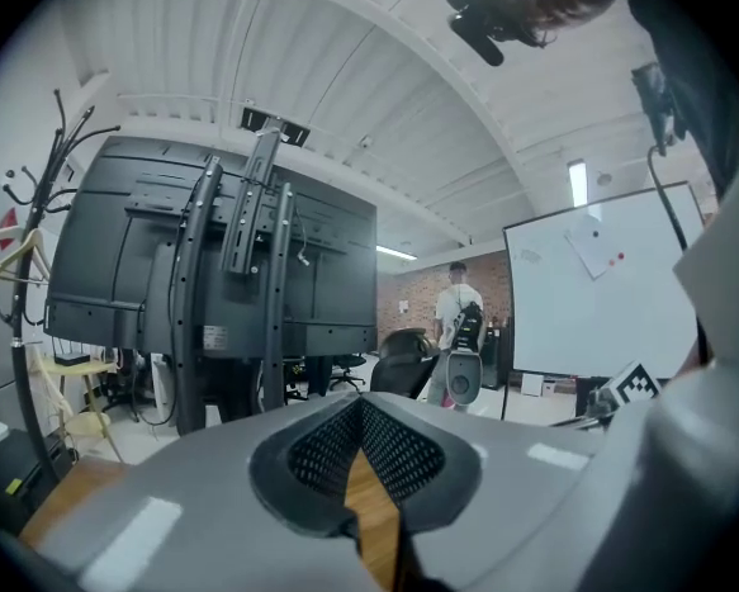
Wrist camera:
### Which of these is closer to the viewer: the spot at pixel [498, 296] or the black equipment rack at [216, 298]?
The black equipment rack at [216, 298].

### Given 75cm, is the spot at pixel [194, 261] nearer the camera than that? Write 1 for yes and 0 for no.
1

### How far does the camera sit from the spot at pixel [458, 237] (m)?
Approx. 3.502m.

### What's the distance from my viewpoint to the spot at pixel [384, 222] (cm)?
Approx. 333.7cm.

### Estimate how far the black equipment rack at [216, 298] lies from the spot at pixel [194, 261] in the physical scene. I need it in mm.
Approx. 124mm.

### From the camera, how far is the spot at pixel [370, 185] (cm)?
Approx. 228.0cm.

